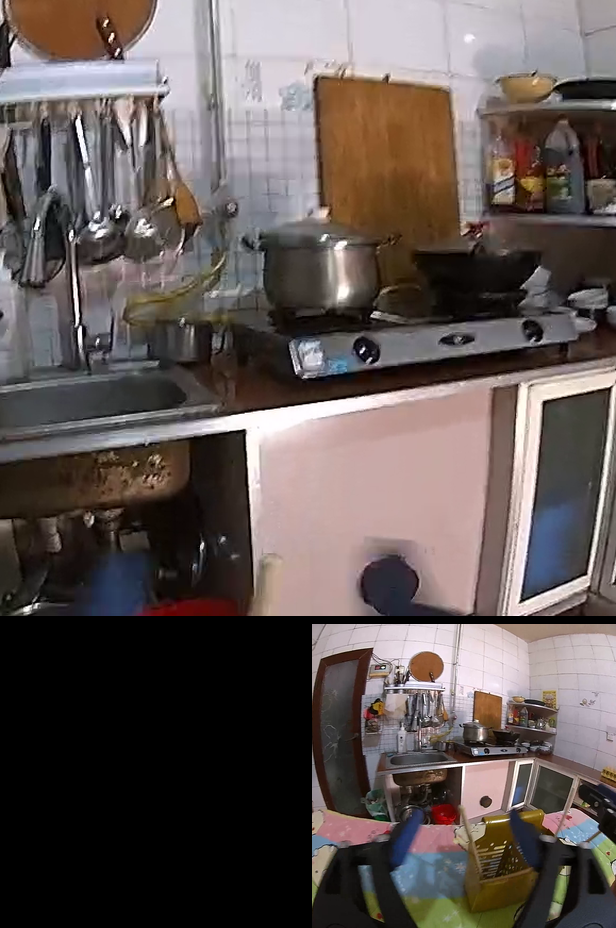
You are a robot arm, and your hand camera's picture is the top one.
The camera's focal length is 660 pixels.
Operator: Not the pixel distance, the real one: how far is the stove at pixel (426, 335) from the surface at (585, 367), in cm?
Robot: I'd say 40.3 cm.
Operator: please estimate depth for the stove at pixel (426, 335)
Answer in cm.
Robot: Roughly 127.5 cm from the viewpoint.
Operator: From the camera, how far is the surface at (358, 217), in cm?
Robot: The depth is 173.8 cm.
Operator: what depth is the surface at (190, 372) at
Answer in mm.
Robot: I'd say 1332 mm.
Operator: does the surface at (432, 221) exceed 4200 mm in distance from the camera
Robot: nope
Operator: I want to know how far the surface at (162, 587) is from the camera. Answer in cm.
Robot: Somewhere near 135.9 cm.
